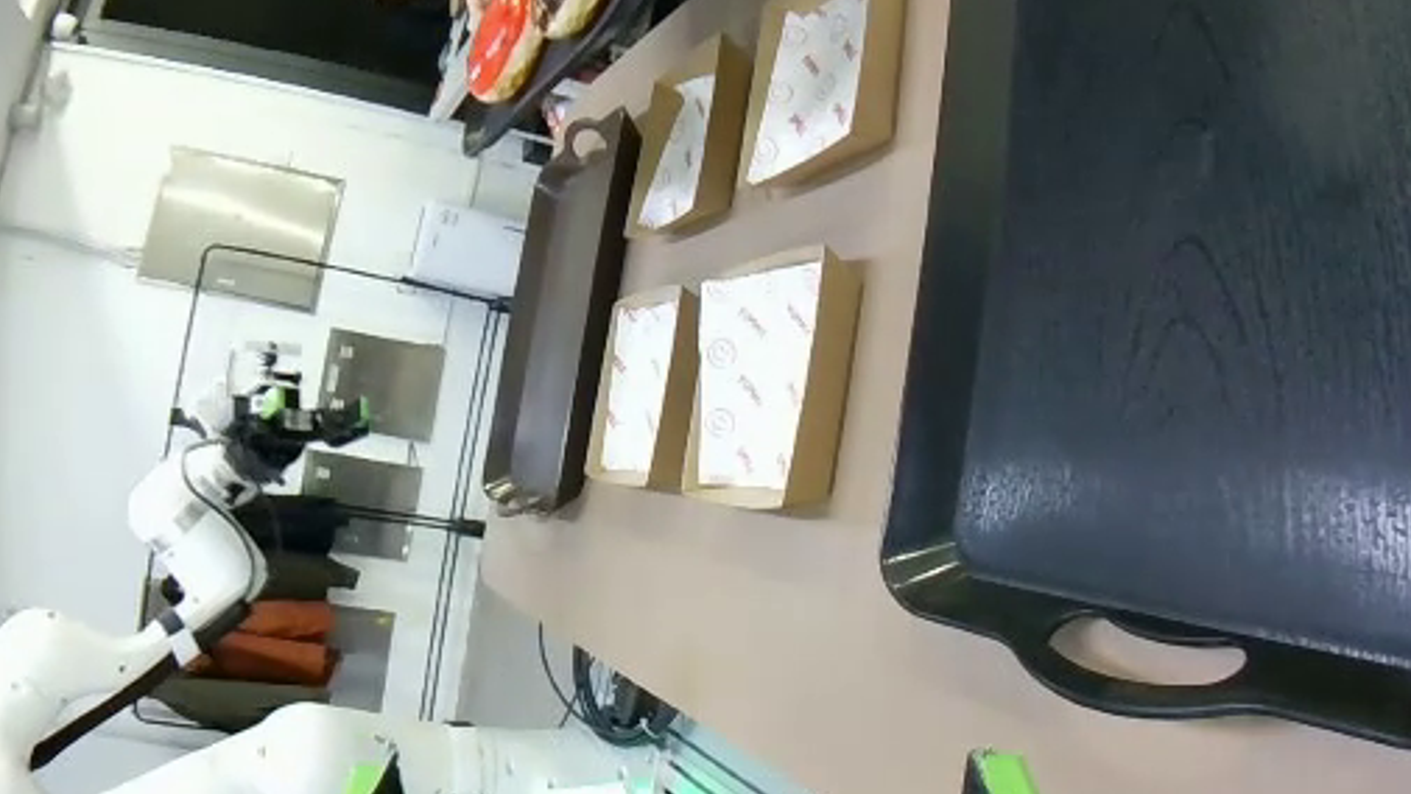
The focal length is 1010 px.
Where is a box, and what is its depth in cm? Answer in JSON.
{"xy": [817, 362], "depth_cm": 53.6}
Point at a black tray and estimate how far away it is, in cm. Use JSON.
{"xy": [1227, 362], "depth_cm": 31.2}
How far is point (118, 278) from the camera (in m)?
3.522
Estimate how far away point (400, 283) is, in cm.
403.1
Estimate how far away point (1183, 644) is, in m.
0.313
